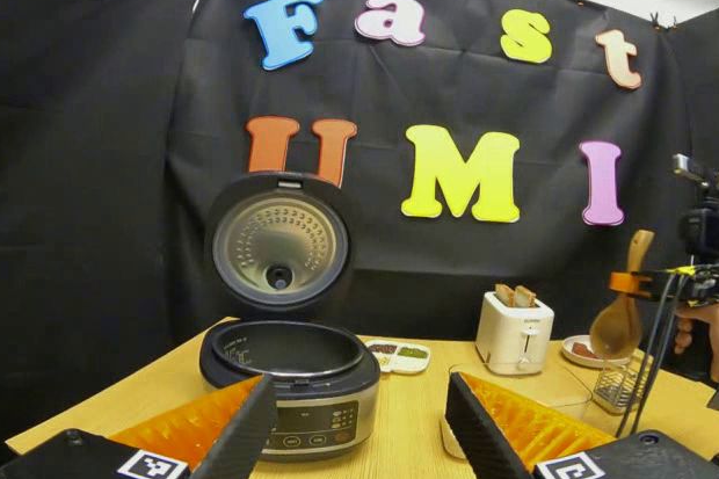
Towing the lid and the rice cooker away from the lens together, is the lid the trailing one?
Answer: no
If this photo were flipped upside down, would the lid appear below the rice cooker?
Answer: yes
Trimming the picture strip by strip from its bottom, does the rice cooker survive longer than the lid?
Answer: no
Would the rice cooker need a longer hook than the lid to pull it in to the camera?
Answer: no
